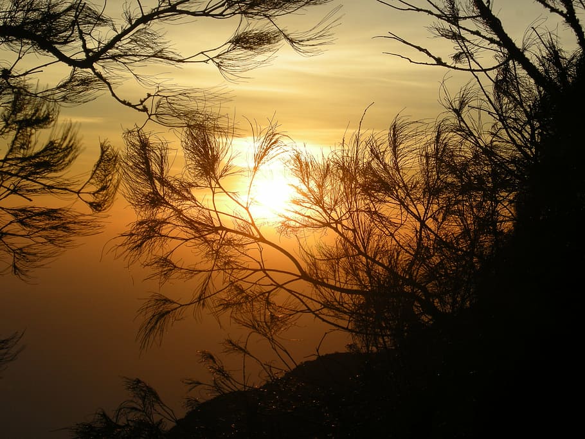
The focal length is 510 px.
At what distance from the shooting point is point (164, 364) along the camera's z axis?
53688 mm

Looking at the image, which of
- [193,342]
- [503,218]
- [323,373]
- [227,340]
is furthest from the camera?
[193,342]

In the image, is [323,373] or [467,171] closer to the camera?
[467,171]

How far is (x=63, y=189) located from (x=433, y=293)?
387cm

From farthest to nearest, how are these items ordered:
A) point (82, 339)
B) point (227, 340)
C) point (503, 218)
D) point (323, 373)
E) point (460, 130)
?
point (82, 339) → point (323, 373) → point (227, 340) → point (460, 130) → point (503, 218)

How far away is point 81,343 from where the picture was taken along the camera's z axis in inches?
2869

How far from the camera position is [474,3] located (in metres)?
4.97

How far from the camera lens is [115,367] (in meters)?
61.2

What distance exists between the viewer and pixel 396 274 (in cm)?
449

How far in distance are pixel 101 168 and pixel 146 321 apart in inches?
73.4

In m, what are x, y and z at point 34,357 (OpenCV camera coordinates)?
(-38.20, 20.36, 75.38)

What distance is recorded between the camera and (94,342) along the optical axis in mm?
72250

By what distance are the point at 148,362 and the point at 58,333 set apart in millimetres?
30652

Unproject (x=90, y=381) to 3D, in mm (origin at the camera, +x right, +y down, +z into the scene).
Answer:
(-22840, 18359, 57719)

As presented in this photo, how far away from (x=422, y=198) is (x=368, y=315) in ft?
5.01

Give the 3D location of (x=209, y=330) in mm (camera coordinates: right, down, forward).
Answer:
(-7618, 10256, 46969)

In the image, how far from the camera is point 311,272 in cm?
538

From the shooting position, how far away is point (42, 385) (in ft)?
197

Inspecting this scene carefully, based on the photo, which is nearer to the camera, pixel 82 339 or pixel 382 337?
pixel 382 337

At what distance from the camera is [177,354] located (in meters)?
55.8

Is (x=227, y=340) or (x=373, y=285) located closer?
(x=373, y=285)

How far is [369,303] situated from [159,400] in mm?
2745

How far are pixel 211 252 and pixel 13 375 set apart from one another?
66.2m
